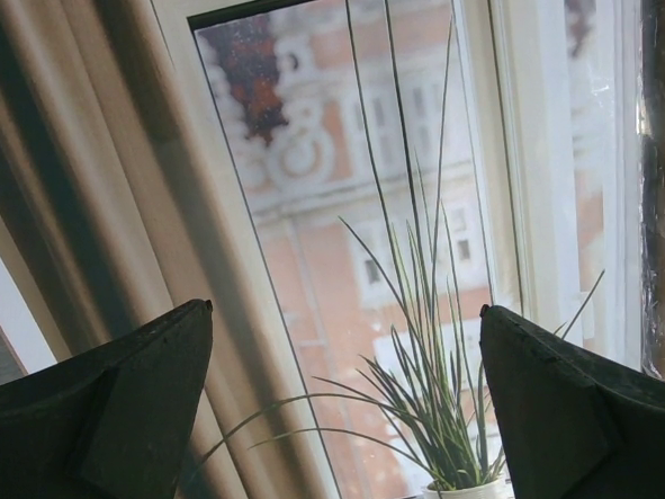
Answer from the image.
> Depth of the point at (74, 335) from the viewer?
237mm
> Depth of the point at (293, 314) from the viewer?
231mm
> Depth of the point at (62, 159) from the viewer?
207mm
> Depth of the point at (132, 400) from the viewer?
97mm
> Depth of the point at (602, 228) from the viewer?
212mm
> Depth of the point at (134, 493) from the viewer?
98mm
